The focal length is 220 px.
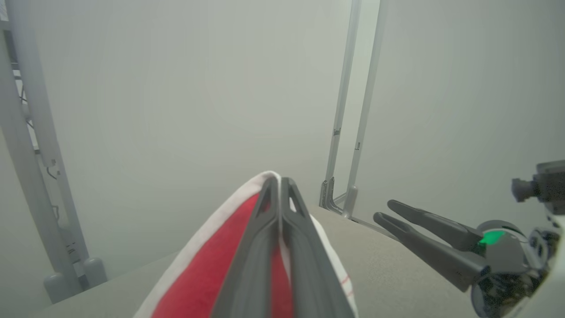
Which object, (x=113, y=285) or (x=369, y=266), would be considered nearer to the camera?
(x=113, y=285)

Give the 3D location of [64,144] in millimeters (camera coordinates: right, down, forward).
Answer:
(-378, -43, 356)

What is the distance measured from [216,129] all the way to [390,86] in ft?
2.070

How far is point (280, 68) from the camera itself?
623 millimetres

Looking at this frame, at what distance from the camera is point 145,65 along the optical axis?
404mm

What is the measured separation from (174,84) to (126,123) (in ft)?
0.401

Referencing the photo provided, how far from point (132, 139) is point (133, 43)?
17.7 cm

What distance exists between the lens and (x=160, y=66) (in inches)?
16.62

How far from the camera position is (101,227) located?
42.6 cm

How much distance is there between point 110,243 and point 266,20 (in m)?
0.635

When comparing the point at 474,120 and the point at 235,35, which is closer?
the point at 235,35

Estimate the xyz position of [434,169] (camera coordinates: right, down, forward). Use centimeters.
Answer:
(52.5, 0.1, 74.6)

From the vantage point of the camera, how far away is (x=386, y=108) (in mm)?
797

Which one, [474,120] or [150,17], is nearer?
[150,17]

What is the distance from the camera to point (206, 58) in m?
0.478

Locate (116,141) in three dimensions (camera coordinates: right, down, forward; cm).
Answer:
(-32.2, -5.5, 40.8)

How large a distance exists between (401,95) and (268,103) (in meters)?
0.484

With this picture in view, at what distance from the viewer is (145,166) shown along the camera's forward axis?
455 millimetres

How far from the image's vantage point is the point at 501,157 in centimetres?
63.5

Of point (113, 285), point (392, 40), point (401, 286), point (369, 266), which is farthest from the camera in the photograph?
point (392, 40)

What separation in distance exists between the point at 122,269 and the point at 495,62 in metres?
1.120

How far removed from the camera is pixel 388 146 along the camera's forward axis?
32.32 inches

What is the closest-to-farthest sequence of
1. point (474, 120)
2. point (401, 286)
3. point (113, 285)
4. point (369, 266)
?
point (113, 285)
point (401, 286)
point (369, 266)
point (474, 120)
